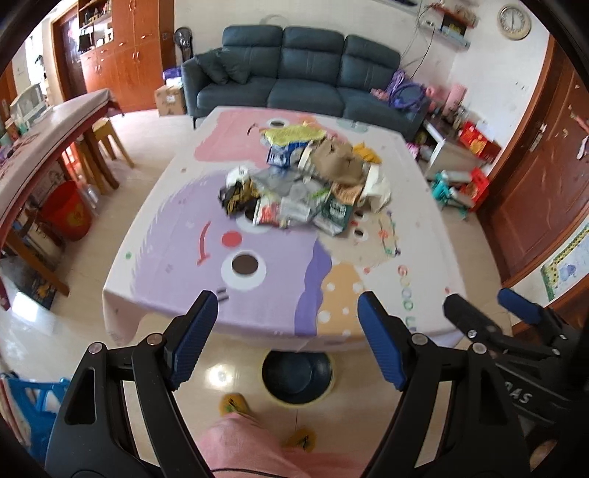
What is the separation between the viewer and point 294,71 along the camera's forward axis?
1.881 m

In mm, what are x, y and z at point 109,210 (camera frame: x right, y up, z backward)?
(-1199, 150, -1169)

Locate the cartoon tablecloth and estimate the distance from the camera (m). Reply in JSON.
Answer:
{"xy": [258, 265], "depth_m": 0.316}

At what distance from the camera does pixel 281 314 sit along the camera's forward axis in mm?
276

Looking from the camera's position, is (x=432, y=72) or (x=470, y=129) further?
(x=432, y=72)

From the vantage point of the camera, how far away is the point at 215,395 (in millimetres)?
681

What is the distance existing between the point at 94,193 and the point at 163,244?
1.554 metres

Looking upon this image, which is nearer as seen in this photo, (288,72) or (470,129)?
(470,129)

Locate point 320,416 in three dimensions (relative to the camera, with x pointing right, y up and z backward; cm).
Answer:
(12.5, -72.0, -66.5)

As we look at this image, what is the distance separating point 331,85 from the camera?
196.5cm

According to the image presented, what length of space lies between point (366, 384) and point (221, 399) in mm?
588

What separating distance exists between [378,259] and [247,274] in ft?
0.670

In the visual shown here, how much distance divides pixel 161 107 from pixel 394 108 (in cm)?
241.0

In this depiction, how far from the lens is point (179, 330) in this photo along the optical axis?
0.077 m

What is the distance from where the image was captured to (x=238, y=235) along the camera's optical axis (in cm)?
34.3

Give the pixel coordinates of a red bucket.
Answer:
(68, 210)

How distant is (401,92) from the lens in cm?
176.7

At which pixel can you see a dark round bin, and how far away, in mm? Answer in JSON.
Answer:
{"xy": [296, 371], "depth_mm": 745}

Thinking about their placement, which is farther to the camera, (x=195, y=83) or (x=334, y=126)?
(x=195, y=83)

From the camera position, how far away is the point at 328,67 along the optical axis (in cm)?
184.2
